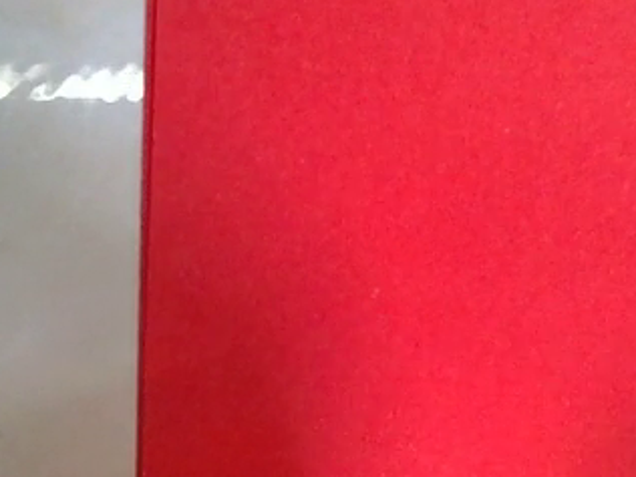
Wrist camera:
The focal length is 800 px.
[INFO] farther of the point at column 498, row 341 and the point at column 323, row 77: point at column 498, row 341
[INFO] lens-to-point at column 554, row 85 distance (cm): 8.1
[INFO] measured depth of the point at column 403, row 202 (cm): 7.2
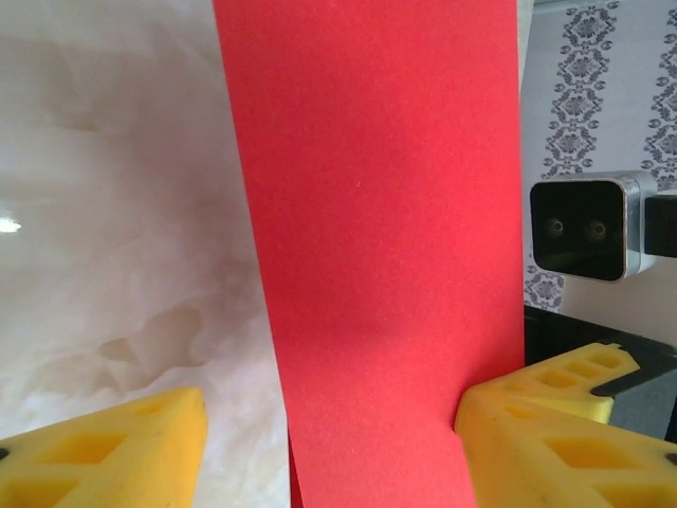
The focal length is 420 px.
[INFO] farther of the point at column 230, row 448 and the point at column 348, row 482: point at column 230, row 448
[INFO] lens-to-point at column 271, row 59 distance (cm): 6.9
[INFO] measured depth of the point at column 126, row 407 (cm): 7.9
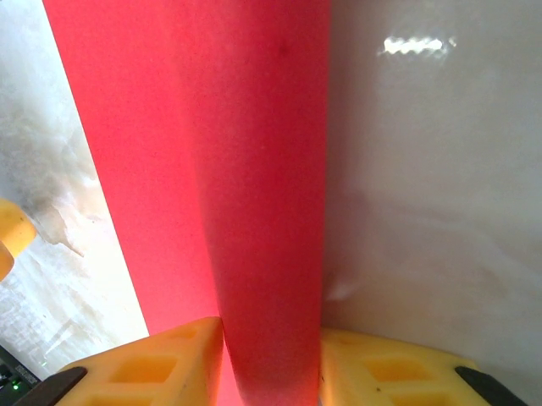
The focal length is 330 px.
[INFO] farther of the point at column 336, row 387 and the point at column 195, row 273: point at column 195, row 273
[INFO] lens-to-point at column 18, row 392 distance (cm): 39.1
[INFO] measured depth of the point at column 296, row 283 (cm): 6.5
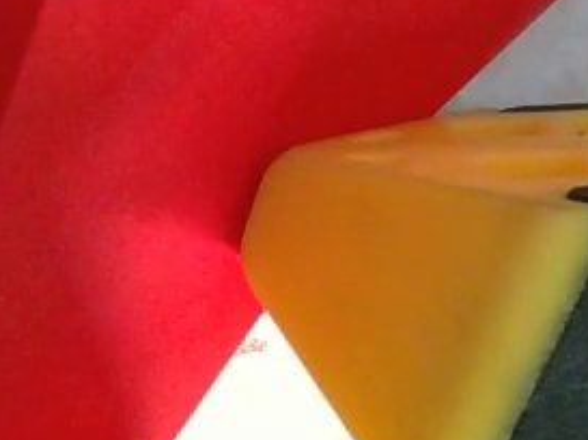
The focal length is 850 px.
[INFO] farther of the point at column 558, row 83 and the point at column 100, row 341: point at column 558, row 83
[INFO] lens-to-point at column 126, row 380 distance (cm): 10.1
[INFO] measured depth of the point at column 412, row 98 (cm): 11.3
